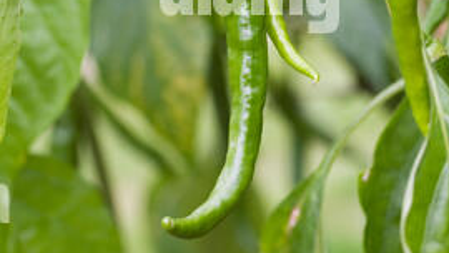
Q: To pick up the plant stem at (361, 119), how wide is it across?
A: About 0.2 centimeters.
Q: How far back from the lens is the green chili pepper at (240, 49)?
A: About 40.1 centimeters.
Q: What's the camera depth reading for the plant stem at (361, 119)?
A: About 48.2 centimeters.
